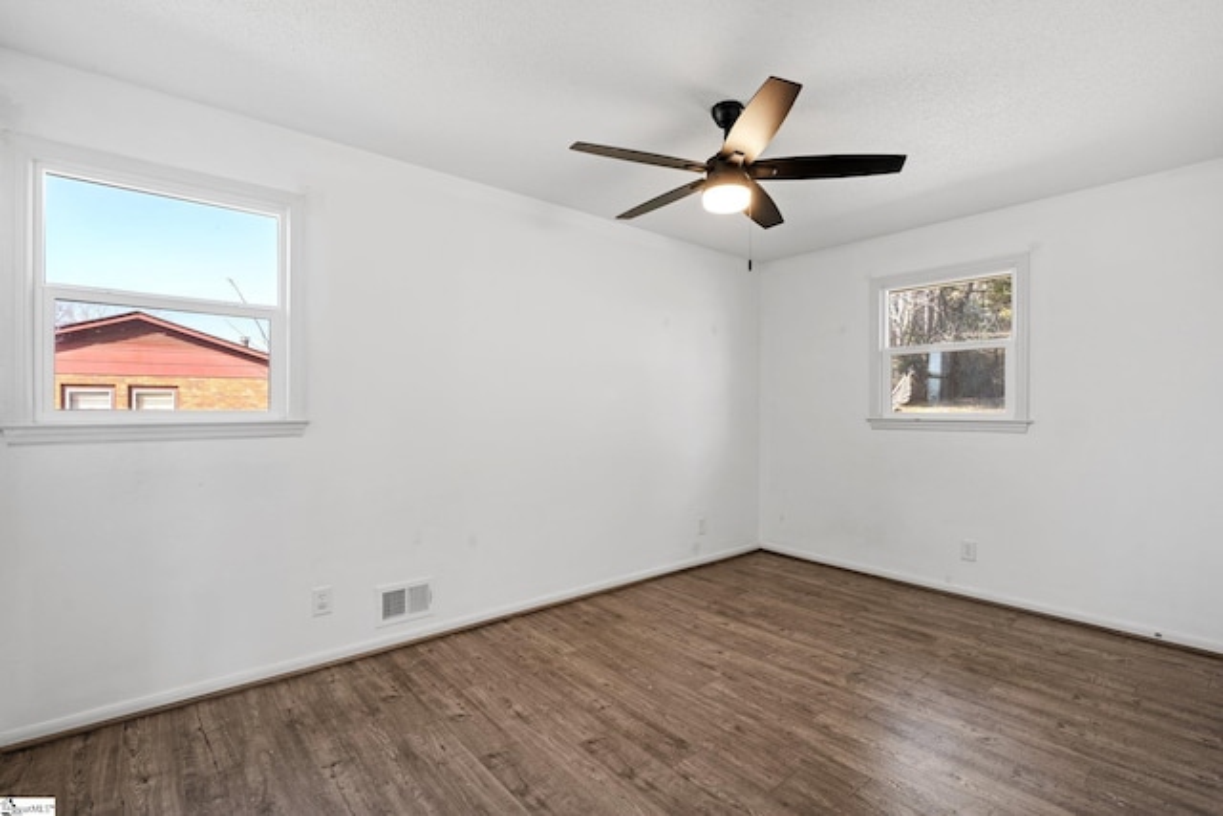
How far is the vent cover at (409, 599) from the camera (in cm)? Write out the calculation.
Edge pixels: (380, 607), (432, 596)
Real size ≈ 28.7 cm
Apparent size = √((432 − 380)² + (607 − 596)²) = 53 px
Focal length ≈ 570 px
Depth = focal length × real size ÷ apparent size = 570 × 28.7 ÷ 53 = 308.7 cm
